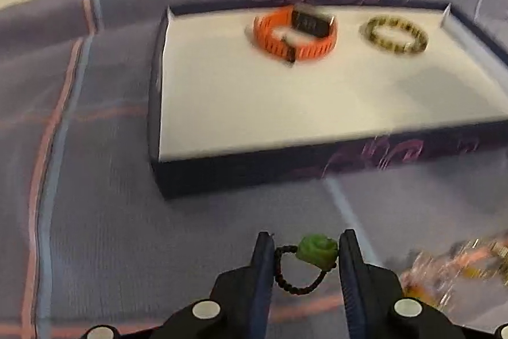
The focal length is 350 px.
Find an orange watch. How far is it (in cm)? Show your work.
Pixel: (302, 19)
Edges: (255, 41), (337, 26)
Size in the image = sqrt((337 - 255)^2 + (41 - 26)^2) = 83 px
Real size ≈ 6.9 cm
Distance from the camera = focal length * real size / size in the image = 350 * 6.9 / 83 = 29.1 cm
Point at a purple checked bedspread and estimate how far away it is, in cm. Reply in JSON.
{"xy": [15, 221], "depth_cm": 14.7}
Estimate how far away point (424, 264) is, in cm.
16.4
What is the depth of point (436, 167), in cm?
21.2
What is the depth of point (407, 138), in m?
0.191
